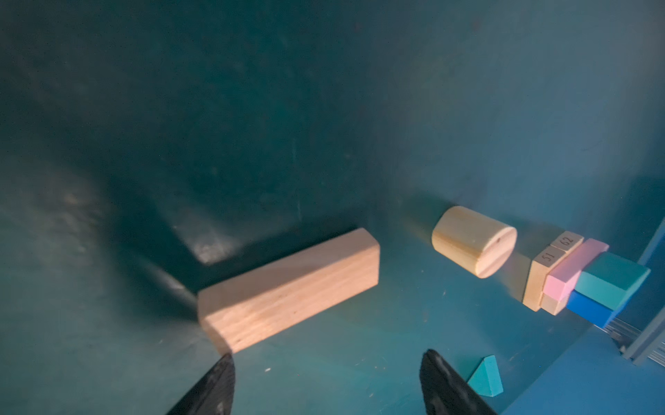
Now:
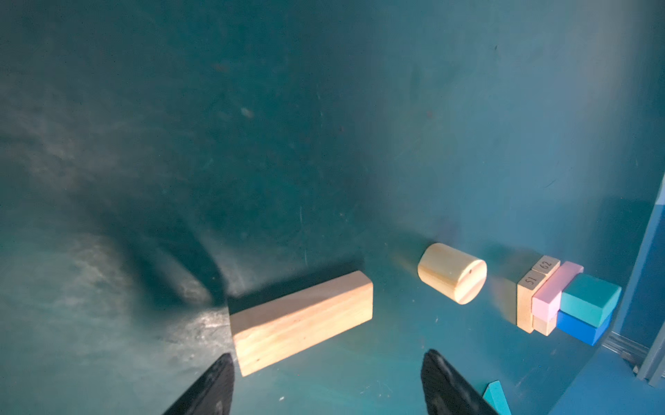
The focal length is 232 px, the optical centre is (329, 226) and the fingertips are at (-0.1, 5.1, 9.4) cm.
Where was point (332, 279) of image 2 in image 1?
[329, 239]
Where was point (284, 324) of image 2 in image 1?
[266, 301]
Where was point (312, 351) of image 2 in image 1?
[304, 324]
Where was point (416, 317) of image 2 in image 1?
[423, 289]
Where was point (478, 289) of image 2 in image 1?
[502, 262]
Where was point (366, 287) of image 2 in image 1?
[371, 251]
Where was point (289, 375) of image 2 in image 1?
[277, 346]
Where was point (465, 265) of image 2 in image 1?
[493, 232]
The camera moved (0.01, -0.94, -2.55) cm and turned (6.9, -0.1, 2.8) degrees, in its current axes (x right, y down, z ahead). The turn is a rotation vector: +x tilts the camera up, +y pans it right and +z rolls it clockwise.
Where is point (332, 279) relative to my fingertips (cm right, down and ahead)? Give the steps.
Match in image 1: (329, 239)
Lens distortion: small, but non-square pixels can throw off triangulation
Depth ≈ 12.5 cm
Right of the camera ≈ 0.2 cm
Down from the camera ≈ 2.7 cm
From the fingertips = (right, down, depth) - fingertips = (0.2, 2.7, 12.5) - (-0.1, 5.1, 9.4) = (0.3, -2.4, 3.1) cm
Between the fingers? no
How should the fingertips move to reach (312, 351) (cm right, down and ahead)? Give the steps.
Match in image 1: (304, 324)
Lens distortion: small
With the camera's turn undone = (304, 324) rotated by (-6.9, 0.1, -2.8) degrees = (309, 360)
Shift in y = 360 - 351 = 9 px, too small to triangulate
Depth ≈ 14.3 cm
Right of the camera ≈ -1.0 cm
Down from the camera ≈ 7.2 cm
From the fingertips = (right, down, depth) - fingertips = (-1.0, 7.2, 14.3) - (-0.1, 5.1, 9.4) = (-0.9, 2.1, 4.9) cm
Between the fingers? no
